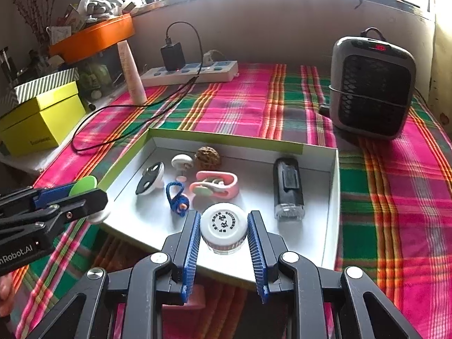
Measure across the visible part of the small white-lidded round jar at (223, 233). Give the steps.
True size ≈ 2.9 cm
Endpoints: (223, 202), (223, 254)
Size in the image = 254 - 202 = 52 px
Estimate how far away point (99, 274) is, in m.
0.064
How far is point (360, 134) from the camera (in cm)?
25.0
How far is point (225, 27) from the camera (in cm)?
50.8
